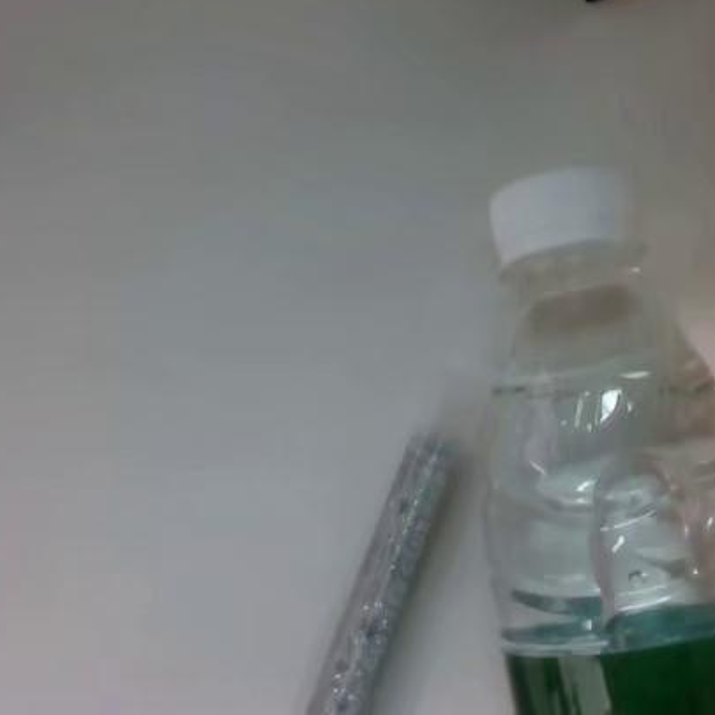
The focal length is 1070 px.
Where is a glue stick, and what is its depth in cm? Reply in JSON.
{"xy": [398, 565], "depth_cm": 24.3}
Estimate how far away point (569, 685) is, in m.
0.208
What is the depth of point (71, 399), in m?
0.254
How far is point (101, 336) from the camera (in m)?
0.258
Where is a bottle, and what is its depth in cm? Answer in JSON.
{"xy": [636, 486], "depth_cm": 22.1}
